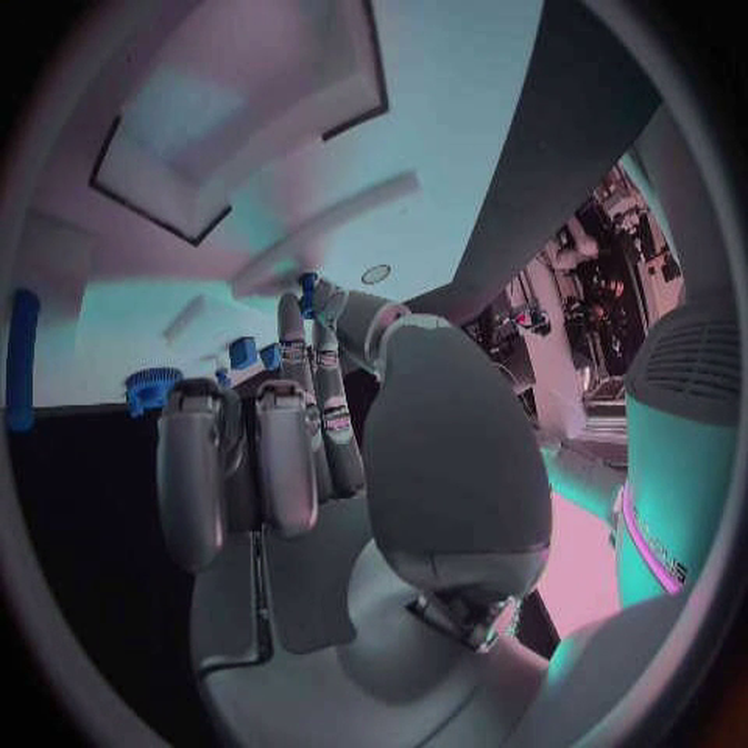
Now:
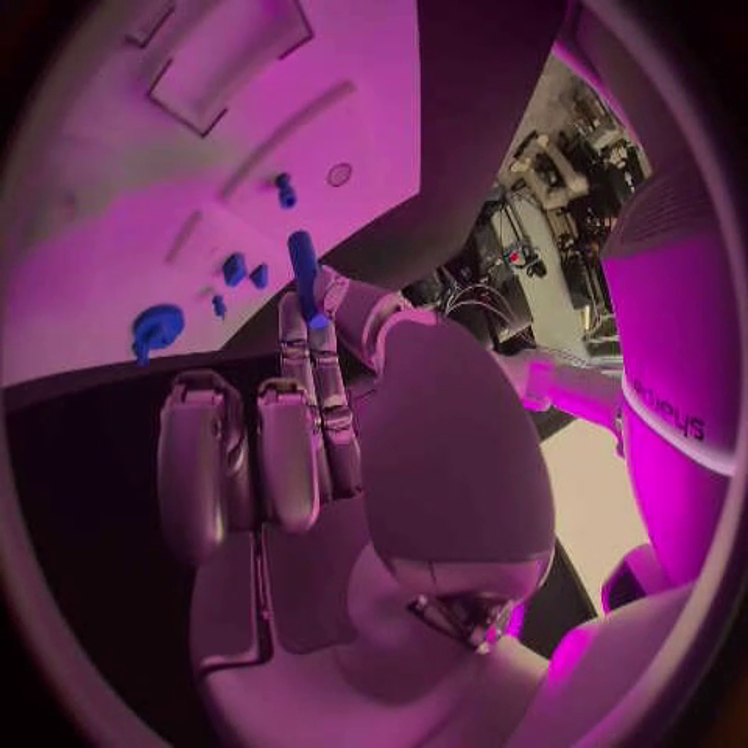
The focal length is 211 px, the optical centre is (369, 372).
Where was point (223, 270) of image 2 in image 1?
[229, 349]
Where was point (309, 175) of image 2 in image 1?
[339, 274]
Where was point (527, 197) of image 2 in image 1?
[537, 255]
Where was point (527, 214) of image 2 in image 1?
[537, 274]
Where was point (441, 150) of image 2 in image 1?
[485, 248]
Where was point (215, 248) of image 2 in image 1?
[220, 331]
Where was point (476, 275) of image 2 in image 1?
[486, 341]
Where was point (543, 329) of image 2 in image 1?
[543, 390]
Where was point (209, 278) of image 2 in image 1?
[212, 352]
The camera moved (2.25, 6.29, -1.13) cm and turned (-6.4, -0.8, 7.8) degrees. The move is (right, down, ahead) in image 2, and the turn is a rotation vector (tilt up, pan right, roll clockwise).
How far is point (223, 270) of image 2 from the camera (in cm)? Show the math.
Match in image 1: (229, 349)
Lens distortion: too large to triangulate
Depth ≈ 16.3 cm
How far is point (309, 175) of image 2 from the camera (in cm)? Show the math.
Match in image 1: (339, 274)
Lens distortion: too large to triangulate
Depth ≈ 13.4 cm
